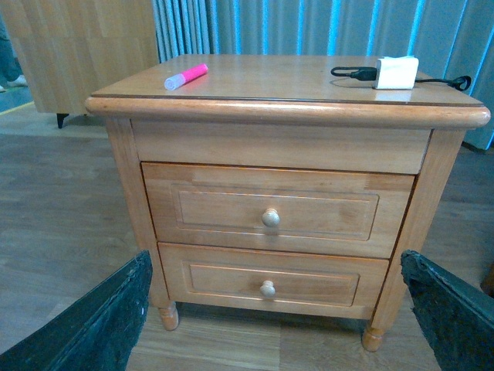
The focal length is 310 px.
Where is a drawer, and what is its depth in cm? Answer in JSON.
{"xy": [323, 285], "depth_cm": 52.2}
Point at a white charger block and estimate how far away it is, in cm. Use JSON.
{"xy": [397, 73], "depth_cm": 39.8}
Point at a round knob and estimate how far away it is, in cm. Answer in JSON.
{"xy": [270, 216], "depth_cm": 43.7}
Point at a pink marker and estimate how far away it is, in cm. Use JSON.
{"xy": [175, 81], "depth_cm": 41.4}
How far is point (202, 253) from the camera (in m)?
0.51
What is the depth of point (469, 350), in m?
0.07
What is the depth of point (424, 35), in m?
1.25
